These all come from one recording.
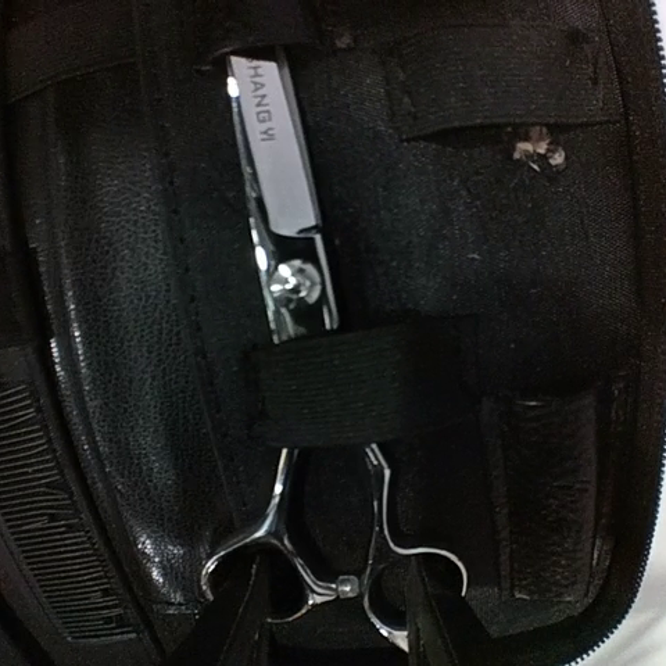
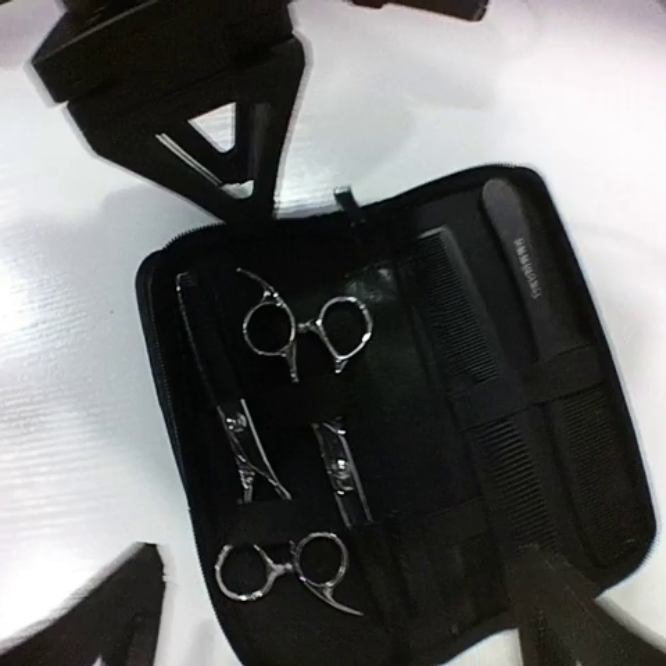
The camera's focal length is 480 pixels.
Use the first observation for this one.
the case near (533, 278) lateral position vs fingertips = 3 centimetres to the right
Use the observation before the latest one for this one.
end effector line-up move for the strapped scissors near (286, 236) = 1 centimetre to the left; 7 centimetres up
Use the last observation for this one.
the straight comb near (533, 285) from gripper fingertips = 17 centimetres
